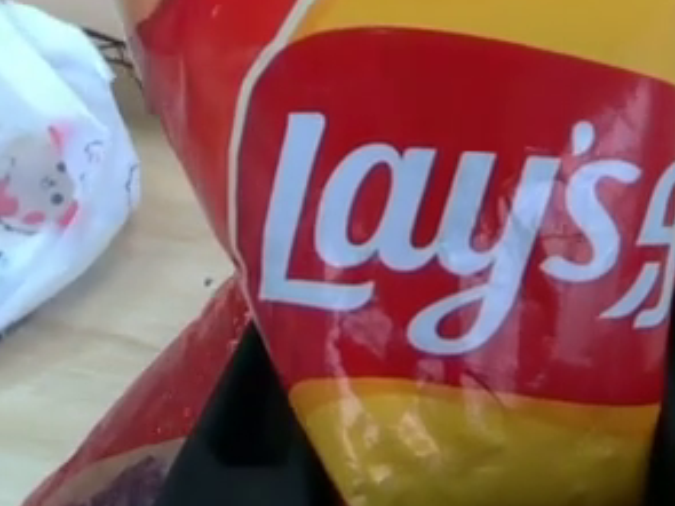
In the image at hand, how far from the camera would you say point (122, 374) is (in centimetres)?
39.4

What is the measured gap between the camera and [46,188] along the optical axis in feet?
1.74

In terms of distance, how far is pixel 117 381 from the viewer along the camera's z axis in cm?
39.1

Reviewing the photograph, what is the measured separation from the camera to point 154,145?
60.4 centimetres

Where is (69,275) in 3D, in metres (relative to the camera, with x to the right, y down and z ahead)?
(-0.143, 0.013, 0.421)

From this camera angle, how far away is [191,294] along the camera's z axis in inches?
17.68

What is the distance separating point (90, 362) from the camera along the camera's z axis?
40.2 cm

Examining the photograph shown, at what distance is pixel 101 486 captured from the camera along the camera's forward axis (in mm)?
111

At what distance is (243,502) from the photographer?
7.6cm

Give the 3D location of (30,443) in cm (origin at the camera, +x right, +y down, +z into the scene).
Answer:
(-14.0, 8.8, 35.9)

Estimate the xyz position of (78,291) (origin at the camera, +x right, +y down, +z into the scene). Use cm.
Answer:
(-14.8, 2.3, 44.9)

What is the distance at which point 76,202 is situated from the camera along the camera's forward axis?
0.43 metres
